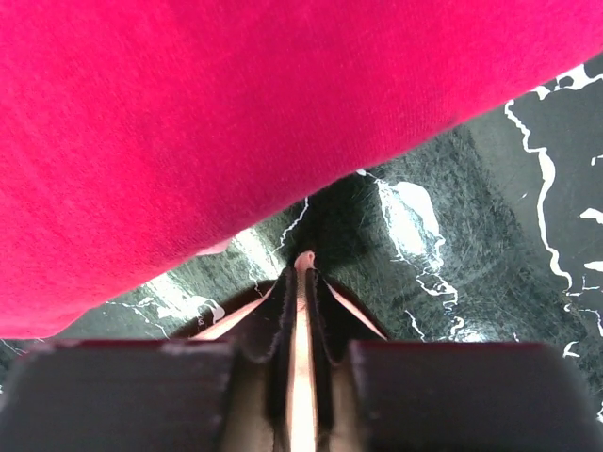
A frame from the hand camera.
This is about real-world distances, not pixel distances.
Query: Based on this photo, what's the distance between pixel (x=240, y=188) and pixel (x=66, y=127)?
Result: 1.2 inches
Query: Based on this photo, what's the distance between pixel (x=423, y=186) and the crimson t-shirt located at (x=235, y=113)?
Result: 3.6 inches
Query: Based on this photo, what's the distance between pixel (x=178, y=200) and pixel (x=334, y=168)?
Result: 1.1 inches
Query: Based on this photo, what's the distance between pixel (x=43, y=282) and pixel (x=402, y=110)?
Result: 3.1 inches
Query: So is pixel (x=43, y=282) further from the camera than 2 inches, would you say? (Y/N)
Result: Y
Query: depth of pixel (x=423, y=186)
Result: 5.3 inches
